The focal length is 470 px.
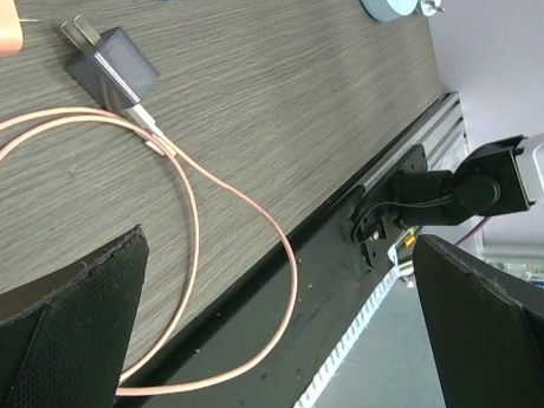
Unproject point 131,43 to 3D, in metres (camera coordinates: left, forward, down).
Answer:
(0.073, 0.242, -0.084)

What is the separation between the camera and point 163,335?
11.35 inches

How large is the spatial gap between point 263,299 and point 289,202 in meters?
0.08

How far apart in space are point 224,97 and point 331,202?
16.9 cm

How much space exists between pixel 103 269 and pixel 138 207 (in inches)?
6.67

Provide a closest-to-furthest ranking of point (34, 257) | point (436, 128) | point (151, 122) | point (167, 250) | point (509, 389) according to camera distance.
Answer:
point (509, 389), point (34, 257), point (151, 122), point (167, 250), point (436, 128)

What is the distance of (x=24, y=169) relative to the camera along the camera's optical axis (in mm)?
228

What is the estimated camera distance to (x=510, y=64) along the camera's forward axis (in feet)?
2.23

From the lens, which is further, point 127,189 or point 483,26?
point 483,26

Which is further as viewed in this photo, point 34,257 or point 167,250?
point 167,250

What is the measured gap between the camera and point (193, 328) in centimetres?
31.5

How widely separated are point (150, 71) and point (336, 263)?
26.2 centimetres

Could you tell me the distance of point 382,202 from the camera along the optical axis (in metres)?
0.49

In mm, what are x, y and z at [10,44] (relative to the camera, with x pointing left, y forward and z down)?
(112, 200, -69)

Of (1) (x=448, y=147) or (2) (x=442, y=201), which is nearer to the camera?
(2) (x=442, y=201)

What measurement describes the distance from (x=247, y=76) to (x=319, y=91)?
0.10 meters

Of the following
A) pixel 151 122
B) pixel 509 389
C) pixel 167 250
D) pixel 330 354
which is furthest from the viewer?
pixel 330 354

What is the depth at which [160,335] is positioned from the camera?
289 mm

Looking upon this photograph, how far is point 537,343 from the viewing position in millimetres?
75

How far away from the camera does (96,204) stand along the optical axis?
0.842 feet

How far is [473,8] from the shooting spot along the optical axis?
0.67 m

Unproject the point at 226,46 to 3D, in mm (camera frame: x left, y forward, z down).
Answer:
(33, 335, -115)

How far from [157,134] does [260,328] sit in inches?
6.74
